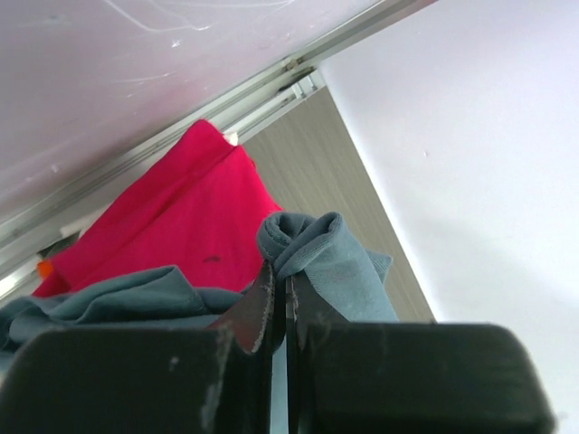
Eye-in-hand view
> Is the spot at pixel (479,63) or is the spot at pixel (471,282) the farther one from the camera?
The spot at pixel (471,282).
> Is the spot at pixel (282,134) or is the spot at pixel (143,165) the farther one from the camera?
The spot at pixel (282,134).
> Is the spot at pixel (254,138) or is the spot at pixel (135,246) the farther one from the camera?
The spot at pixel (254,138).
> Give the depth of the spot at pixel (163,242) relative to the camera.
Somewhere near 0.273 m.
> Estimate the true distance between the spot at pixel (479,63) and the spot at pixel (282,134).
Around 0.264 m, point to point.
